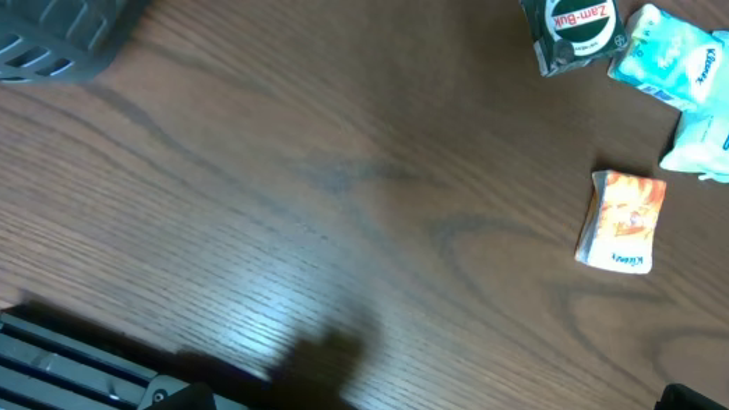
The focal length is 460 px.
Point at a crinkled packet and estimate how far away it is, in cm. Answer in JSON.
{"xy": [629, 195], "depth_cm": 33.6}
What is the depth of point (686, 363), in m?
0.39
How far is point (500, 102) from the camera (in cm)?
34.9
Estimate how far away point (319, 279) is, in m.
0.34
